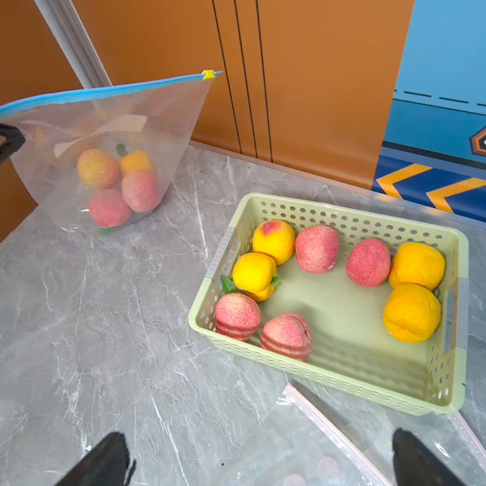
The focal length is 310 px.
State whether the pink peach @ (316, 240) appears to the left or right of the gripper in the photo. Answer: Right.
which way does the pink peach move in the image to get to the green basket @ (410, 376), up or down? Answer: Down.
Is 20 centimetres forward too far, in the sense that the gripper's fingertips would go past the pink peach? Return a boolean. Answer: False
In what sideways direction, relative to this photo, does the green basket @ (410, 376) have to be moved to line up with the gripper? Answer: Left.
